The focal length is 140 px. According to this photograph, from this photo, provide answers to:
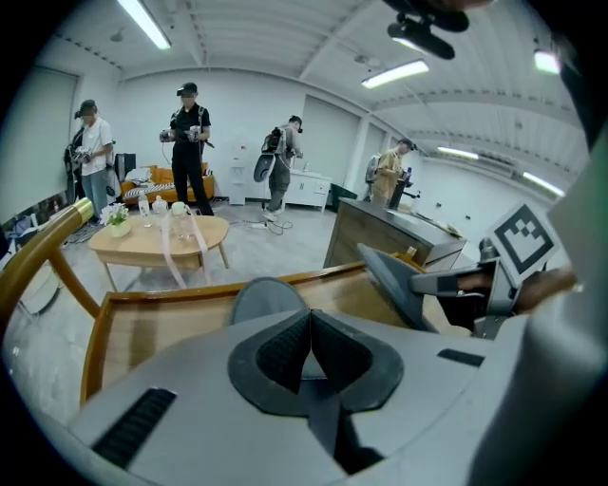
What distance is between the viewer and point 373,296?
247 mm

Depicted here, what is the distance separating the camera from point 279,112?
218.8cm

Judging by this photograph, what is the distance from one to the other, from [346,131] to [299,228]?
2.769 m

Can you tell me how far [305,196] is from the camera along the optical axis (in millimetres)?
2823

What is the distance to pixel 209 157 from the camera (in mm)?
2145

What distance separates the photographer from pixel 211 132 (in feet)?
6.352

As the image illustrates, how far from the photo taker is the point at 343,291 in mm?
244

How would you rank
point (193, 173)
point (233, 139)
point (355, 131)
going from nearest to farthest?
point (193, 173), point (233, 139), point (355, 131)

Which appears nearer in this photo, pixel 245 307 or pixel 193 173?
pixel 245 307

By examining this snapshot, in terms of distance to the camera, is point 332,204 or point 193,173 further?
point 332,204

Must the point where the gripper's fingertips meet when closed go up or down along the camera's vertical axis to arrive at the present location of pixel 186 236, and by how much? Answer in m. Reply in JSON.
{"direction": "up", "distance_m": 0.077}

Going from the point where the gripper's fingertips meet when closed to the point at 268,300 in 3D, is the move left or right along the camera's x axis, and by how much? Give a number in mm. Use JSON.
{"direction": "left", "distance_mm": 56}

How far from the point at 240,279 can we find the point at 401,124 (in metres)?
4.961

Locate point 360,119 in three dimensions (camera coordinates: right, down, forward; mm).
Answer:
(1315, -3040, 2806)

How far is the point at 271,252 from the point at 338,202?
7.666 ft

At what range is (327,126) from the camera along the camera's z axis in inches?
106.39

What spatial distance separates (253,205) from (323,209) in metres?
1.484

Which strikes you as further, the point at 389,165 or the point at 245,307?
the point at 389,165

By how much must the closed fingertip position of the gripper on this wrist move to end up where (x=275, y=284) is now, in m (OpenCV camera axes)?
(-0.051, 0.005, 0.079)

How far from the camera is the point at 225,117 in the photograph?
1893 millimetres

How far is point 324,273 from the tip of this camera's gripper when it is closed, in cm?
14.8

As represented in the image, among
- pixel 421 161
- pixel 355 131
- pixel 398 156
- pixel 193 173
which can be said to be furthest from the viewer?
pixel 421 161

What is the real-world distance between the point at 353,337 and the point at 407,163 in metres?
5.482

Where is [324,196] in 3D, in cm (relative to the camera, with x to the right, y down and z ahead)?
(36.4, -95.3, 298.7)

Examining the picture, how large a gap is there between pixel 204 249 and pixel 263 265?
2.283ft

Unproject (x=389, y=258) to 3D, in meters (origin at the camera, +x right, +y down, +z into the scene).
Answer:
(0.136, 0.029, 0.220)

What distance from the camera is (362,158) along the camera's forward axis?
11.101ft
